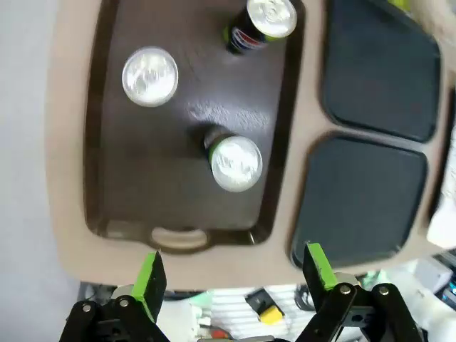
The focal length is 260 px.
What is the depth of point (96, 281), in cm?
39.7
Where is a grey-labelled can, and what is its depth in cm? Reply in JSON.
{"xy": [233, 154], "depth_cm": 25.1}
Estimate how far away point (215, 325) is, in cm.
66.3
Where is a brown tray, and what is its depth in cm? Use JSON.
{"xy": [149, 181], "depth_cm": 36.4}
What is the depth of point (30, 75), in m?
0.282
